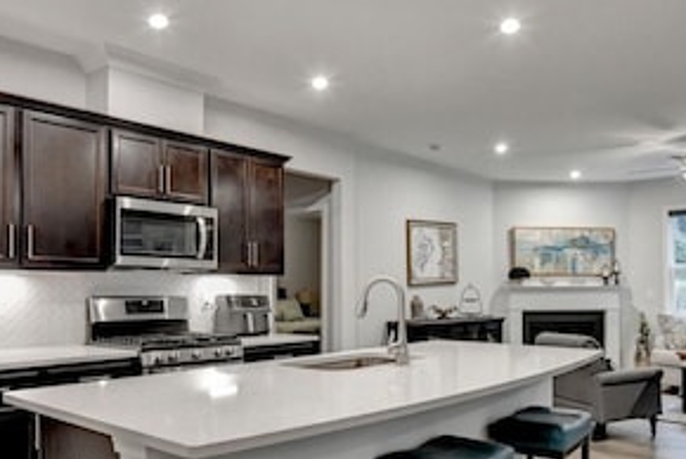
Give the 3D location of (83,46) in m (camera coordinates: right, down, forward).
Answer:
(-1.57, -1.08, 4.00)

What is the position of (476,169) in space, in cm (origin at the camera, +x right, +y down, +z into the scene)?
(166, -70, 796)

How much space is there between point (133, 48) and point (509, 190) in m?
6.02

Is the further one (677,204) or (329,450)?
(677,204)

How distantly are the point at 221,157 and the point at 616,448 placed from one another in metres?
3.88

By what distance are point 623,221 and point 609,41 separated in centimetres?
547

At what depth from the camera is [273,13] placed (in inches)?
140

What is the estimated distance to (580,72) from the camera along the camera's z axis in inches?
175

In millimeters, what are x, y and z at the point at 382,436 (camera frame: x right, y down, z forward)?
(150, 800, 2341)

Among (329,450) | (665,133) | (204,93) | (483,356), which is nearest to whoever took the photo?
(329,450)

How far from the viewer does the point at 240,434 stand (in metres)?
1.47

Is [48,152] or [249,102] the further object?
[249,102]

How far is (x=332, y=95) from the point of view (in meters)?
5.02

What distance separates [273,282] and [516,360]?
284 cm

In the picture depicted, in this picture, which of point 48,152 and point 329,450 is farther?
point 48,152

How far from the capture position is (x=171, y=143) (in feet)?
14.3

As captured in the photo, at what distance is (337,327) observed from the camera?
5.99 metres

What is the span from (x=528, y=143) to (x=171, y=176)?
378 cm

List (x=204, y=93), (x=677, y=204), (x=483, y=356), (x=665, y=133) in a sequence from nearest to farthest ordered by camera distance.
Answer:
(x=483, y=356), (x=204, y=93), (x=665, y=133), (x=677, y=204)

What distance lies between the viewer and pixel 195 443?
54.5 inches

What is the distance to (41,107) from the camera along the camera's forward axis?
12.2ft

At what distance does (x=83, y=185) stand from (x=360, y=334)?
3.19 metres

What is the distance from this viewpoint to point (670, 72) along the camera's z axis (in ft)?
14.5
